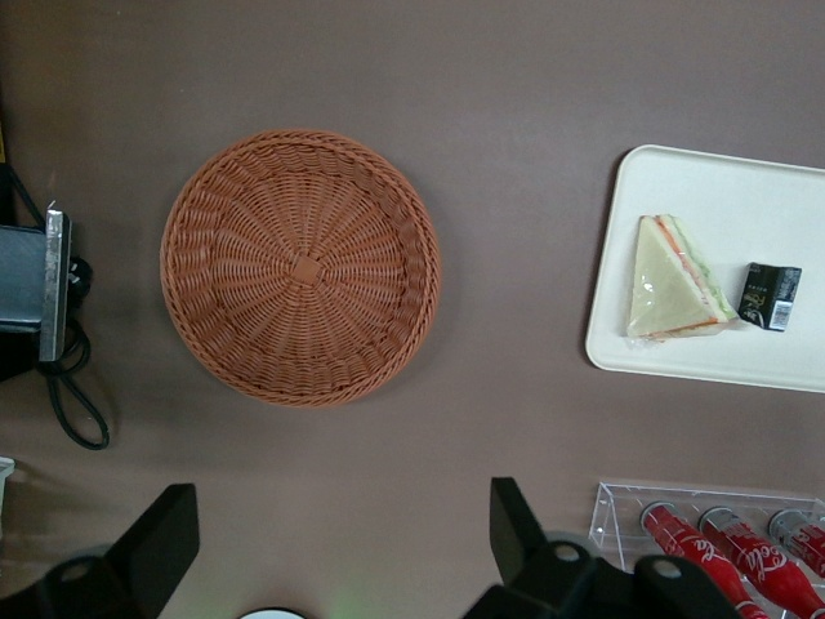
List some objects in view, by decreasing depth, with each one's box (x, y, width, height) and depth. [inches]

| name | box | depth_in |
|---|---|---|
| clear plastic container | [589, 482, 236, 137] | 25.9 |
| wrapped sandwich | [626, 215, 111, 124] | 23.6 |
| white rectangular tray | [587, 146, 238, 246] | 23.0 |
| round wicker basket | [161, 130, 280, 276] | 22.5 |
| small black box | [739, 263, 63, 68] | 22.1 |
| red soda bottle | [699, 507, 126, 112] | 21.5 |

